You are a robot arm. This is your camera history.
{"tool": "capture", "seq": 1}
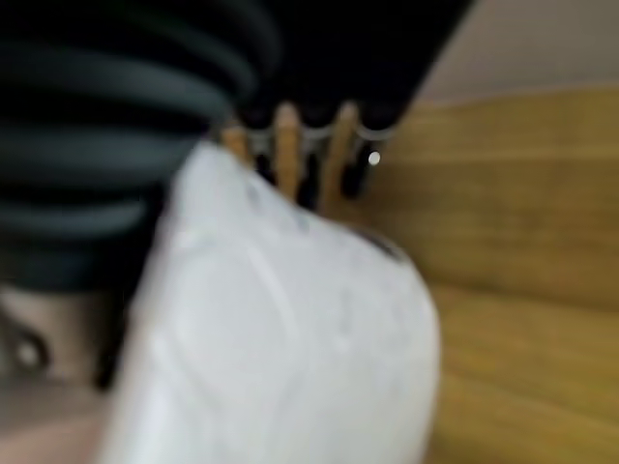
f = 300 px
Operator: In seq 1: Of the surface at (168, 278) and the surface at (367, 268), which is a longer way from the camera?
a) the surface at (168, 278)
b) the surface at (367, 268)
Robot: b
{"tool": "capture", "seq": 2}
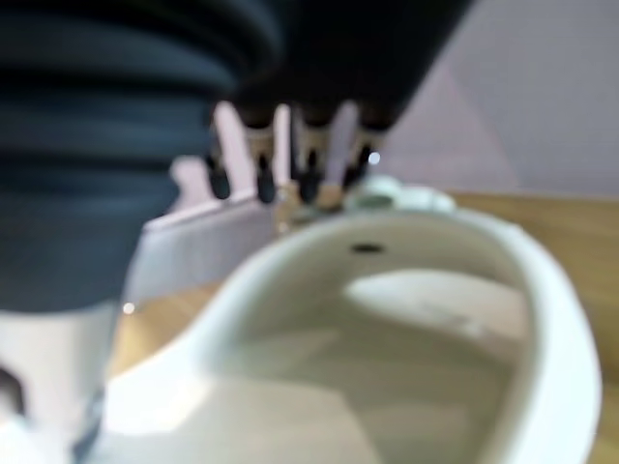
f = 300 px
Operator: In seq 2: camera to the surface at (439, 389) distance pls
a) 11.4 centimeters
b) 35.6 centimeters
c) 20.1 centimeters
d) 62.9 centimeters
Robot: a
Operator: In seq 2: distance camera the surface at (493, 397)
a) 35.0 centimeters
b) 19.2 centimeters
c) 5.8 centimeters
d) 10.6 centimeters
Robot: d
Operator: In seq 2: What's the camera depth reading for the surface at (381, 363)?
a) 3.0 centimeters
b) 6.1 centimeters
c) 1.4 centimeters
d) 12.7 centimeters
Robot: d
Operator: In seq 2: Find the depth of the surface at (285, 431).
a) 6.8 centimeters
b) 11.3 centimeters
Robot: b
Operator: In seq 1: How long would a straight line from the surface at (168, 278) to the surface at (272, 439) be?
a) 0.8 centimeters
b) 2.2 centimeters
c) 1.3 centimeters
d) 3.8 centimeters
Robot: d
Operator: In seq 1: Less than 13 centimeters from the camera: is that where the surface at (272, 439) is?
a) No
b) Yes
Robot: b
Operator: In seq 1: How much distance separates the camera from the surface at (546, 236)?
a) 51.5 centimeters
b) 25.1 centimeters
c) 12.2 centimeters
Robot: c
